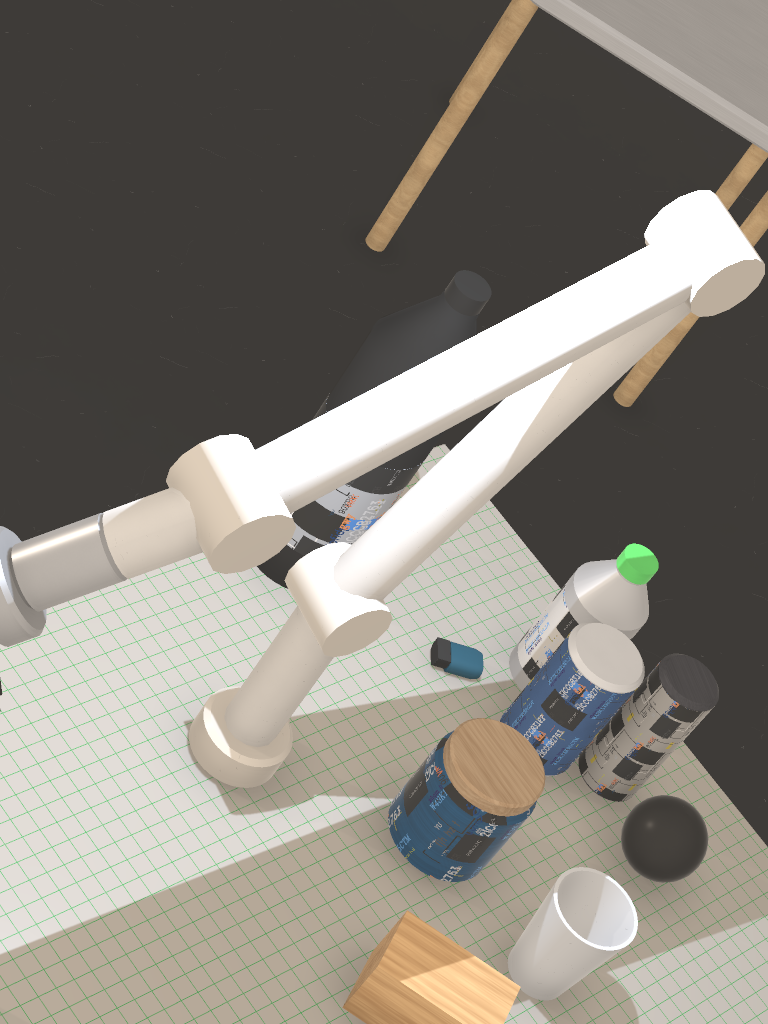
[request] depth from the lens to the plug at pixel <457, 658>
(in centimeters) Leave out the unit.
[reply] 207
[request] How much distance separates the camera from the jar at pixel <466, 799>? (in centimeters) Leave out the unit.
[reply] 188
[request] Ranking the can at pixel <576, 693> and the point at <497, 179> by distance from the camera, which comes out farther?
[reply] point at <497, 179>
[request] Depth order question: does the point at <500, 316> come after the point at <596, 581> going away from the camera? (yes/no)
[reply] Yes
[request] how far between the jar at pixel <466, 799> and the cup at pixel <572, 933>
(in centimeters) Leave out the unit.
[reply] 12
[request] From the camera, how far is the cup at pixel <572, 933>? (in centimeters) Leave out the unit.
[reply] 184
